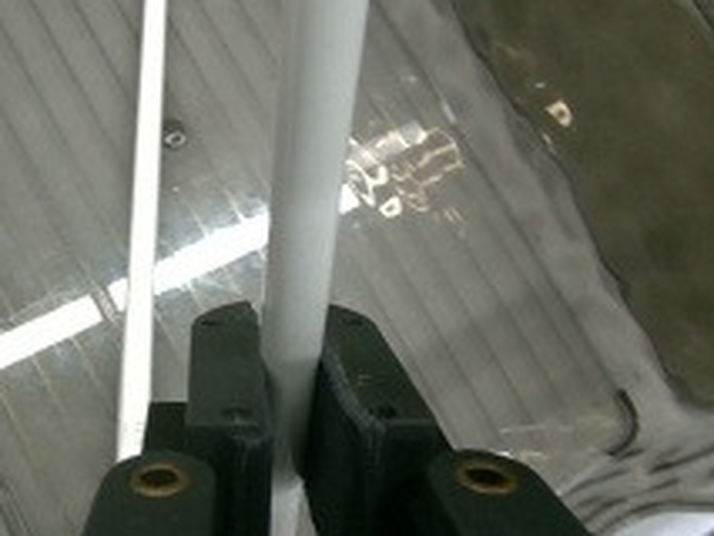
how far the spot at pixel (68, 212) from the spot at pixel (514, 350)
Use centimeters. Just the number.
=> 12.0
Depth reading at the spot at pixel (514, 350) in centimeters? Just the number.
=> 20.1
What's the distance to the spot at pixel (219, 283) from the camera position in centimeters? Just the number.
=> 17.9
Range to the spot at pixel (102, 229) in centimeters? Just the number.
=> 17.3
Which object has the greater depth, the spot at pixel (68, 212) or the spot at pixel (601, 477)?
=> spot at pixel (601, 477)
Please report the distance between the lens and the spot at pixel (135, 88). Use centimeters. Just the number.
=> 18.6
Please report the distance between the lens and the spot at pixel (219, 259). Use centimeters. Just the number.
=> 18.1
